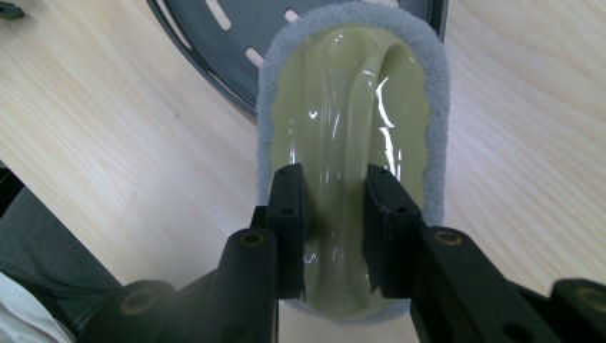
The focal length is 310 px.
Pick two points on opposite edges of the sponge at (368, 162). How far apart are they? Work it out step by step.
True span ≈ 7.8 cm
Endpoints: (258, 157), (445, 166)
Apparent span = √((445 - 258)² + (166 - 157)²) = 187 px
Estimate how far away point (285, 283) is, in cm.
7.9
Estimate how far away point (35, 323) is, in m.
0.363
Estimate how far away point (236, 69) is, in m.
0.239
